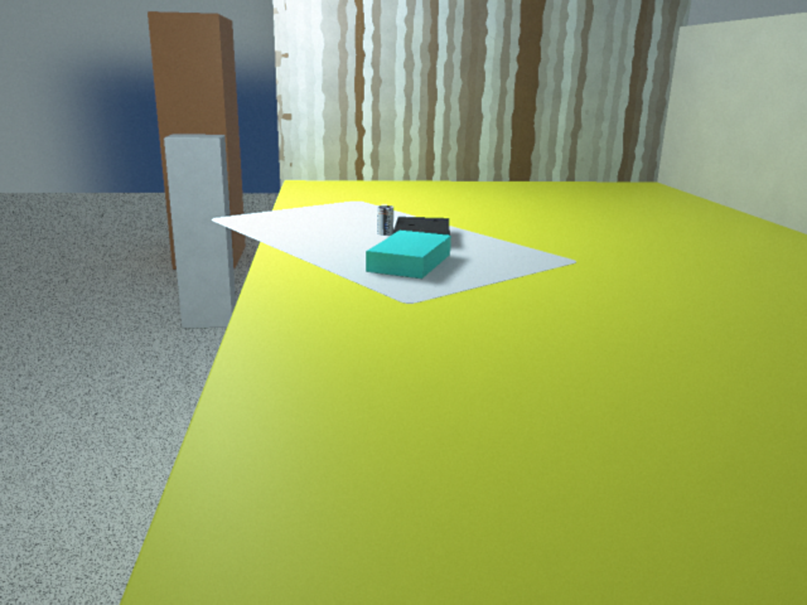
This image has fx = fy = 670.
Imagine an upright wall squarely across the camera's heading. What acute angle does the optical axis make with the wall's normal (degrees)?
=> Approx. 19°.
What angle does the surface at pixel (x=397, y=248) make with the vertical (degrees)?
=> Approx. 88°.
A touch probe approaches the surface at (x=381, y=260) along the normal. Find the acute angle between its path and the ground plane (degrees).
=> Approx. 1°.
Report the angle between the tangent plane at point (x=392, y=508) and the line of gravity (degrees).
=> Approx. 90°.
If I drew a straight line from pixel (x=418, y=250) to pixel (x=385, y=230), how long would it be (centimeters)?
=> Approx. 22 centimetres.
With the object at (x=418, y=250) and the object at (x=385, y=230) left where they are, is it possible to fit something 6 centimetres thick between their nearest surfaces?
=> Yes.
